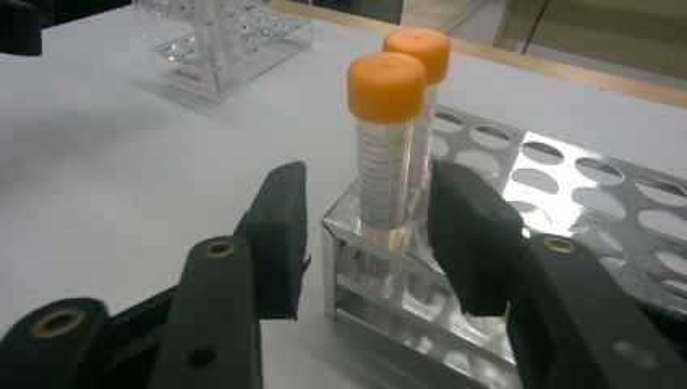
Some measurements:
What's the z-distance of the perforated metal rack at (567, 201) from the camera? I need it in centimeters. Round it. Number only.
14
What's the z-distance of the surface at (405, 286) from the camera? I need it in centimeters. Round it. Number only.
14
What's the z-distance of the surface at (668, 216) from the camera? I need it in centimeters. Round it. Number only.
23
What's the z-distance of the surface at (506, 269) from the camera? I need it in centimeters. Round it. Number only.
8
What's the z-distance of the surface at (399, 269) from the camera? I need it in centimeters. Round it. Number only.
15
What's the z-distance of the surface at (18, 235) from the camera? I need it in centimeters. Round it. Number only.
21
